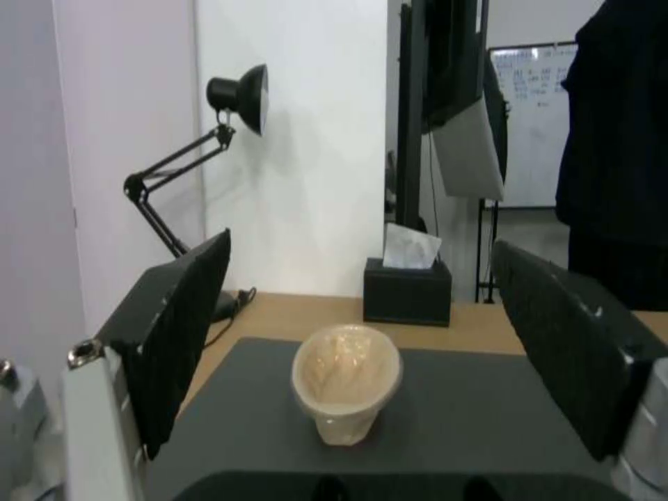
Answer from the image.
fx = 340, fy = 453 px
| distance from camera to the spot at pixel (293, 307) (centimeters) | 89.4 |
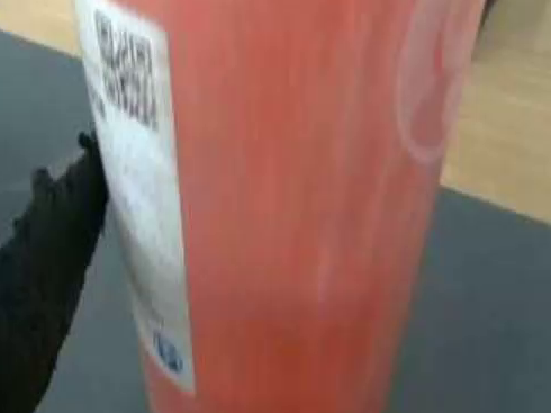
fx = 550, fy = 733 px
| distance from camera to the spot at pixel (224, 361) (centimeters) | 9.8 |
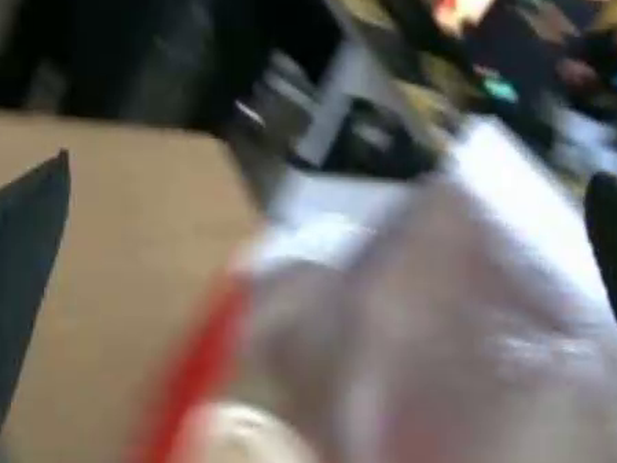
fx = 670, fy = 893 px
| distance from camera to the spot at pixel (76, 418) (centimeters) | 54.9 |
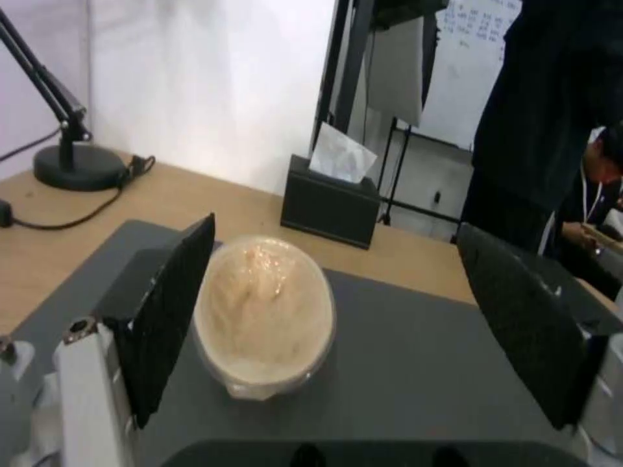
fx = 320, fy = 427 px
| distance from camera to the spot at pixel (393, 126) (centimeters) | 285.8 |
